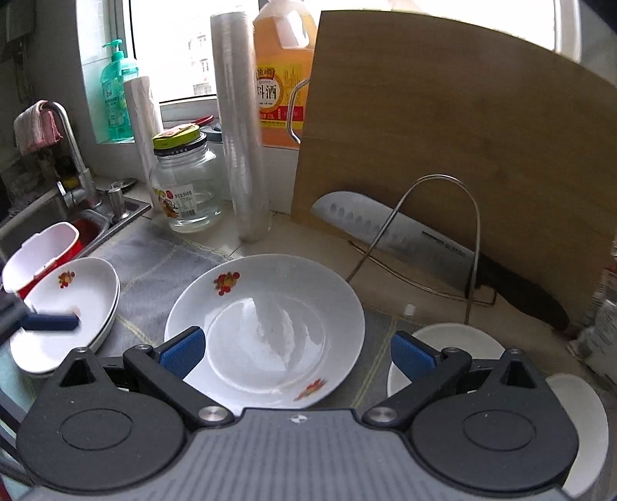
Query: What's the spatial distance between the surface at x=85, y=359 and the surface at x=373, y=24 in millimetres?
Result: 324
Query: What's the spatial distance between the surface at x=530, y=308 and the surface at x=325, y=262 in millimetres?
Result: 237
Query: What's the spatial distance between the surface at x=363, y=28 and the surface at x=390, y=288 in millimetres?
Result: 278
